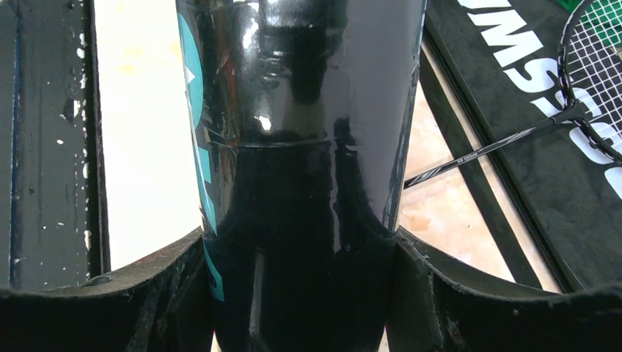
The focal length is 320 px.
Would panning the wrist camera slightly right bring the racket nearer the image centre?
Yes.
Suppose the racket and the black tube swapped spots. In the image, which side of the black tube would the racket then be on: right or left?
Left.
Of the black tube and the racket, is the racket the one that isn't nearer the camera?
Yes.
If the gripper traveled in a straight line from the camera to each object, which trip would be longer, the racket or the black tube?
The racket.
